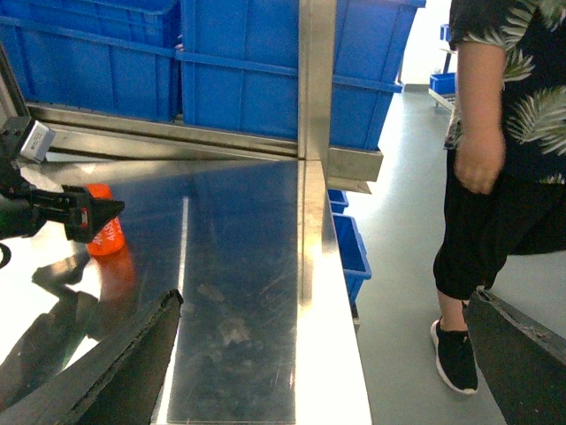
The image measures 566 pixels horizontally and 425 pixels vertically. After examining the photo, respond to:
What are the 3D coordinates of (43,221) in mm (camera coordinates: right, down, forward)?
(-267, 1, 385)

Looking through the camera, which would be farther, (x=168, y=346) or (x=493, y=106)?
(x=493, y=106)

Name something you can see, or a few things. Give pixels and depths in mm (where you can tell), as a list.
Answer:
- person [513,142]: 741 mm
- capacitor [103,237]

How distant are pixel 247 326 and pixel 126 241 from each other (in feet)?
0.782

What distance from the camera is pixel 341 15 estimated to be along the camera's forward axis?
0.682 m

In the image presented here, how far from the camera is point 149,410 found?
88mm

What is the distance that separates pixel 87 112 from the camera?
0.767 meters

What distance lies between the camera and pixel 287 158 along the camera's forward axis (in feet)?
2.543

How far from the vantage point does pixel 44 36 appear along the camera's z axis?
30.01 inches

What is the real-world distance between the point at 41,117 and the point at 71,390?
2.911 feet

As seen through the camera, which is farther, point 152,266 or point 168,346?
point 152,266

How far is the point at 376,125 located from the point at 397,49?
15.9cm

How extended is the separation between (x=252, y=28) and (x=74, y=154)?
47.1 cm

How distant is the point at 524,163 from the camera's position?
0.750 meters

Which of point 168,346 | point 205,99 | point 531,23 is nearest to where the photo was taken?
point 168,346

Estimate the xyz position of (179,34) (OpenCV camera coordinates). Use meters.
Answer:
(-0.252, -0.430, 0.811)

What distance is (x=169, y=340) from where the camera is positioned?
98mm

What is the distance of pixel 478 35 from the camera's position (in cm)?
64.7
